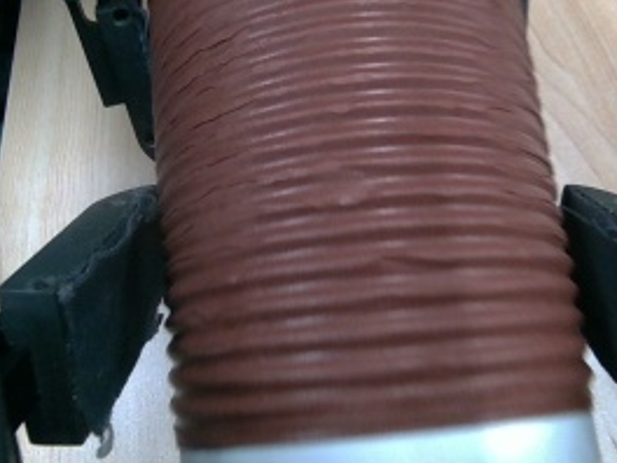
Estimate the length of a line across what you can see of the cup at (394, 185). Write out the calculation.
True size ≈ 5.9 cm
Opposite edges: (162, 201), (551, 175)
Size in the image = √((551 - 162)² + (201 - 175)²) = 390 px
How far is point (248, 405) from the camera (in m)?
0.067
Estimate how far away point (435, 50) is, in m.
0.064
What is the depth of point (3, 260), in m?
0.207
